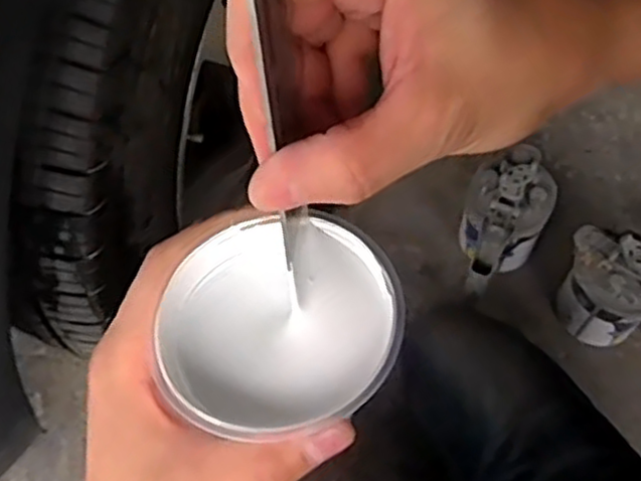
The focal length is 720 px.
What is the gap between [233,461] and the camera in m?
0.244

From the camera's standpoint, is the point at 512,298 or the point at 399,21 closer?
the point at 399,21

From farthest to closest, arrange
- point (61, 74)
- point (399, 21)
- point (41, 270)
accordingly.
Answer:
point (41, 270)
point (61, 74)
point (399, 21)

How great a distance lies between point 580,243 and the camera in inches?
34.43

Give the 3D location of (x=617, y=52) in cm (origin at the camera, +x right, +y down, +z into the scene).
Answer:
(8.7, -5.5, 20.6)

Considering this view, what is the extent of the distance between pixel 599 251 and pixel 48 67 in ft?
2.180

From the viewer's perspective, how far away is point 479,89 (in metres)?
0.197

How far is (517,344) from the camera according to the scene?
79.2cm

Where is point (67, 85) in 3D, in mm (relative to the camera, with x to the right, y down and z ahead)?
(-160, -99, 456)

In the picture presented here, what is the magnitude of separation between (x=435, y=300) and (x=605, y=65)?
33.33 inches

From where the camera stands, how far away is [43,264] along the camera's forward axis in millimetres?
534

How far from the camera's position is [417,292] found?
3.410 ft

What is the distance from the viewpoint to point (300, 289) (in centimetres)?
26.6

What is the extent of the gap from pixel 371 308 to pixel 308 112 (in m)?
0.076

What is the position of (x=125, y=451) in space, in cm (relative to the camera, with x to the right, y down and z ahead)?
(-6.9, 7.5, 26.2)

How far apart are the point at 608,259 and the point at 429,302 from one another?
0.886 feet

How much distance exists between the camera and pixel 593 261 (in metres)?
0.862

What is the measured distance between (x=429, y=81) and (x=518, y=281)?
33.49 inches

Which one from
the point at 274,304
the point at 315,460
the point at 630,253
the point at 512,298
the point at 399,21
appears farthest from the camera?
the point at 512,298

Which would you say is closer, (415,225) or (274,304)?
(274,304)

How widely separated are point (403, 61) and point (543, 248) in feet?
3.022

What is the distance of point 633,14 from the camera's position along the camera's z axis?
0.680ft

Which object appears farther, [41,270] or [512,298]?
[512,298]
